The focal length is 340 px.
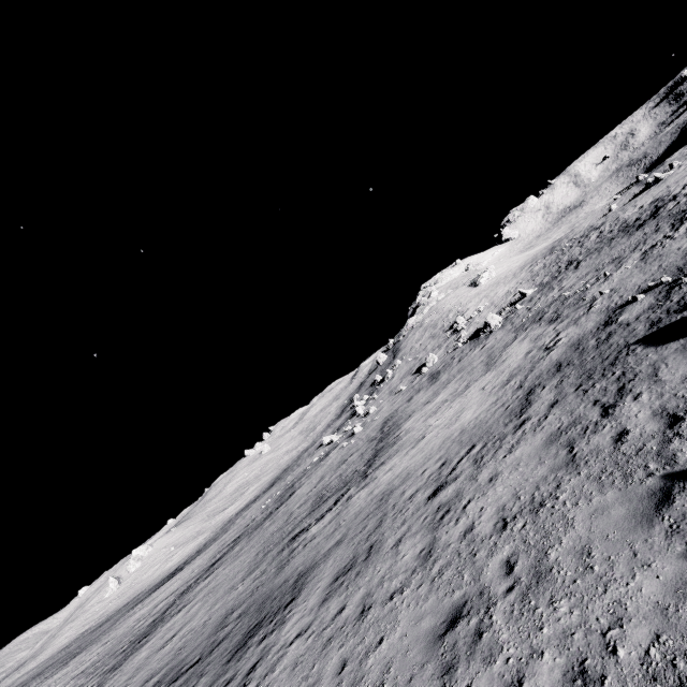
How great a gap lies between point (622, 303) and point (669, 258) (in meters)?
3.61

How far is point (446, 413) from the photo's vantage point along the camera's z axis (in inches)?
798

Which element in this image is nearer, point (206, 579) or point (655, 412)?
point (655, 412)

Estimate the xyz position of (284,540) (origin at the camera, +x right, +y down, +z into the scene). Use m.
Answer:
(-3.34, 11.25, 19.62)

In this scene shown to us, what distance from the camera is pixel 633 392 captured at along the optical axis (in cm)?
891

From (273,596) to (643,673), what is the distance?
12.9 meters

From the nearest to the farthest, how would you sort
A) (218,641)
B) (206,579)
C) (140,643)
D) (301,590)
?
(301,590)
(218,641)
(140,643)
(206,579)

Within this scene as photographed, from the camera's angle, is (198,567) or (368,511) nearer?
(368,511)

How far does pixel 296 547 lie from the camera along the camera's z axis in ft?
55.2

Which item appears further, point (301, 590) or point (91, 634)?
point (91, 634)

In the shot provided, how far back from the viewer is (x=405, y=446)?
65.6 feet

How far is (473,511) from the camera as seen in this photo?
29.6 feet

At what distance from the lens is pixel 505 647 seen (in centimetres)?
515

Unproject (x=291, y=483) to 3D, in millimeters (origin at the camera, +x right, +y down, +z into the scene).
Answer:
(-6157, 16567, 40625)

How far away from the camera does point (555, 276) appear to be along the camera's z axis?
123ft

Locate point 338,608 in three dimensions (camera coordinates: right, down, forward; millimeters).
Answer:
(-132, 7204, 9352)

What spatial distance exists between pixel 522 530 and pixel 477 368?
19.0m

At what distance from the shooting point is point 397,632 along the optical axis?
22.9 feet

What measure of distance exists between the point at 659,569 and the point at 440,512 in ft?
19.8

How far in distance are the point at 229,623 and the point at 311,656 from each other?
8009mm

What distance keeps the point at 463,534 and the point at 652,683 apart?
4899 millimetres

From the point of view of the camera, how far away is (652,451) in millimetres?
6641

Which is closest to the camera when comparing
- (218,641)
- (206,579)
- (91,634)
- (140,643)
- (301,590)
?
(301,590)
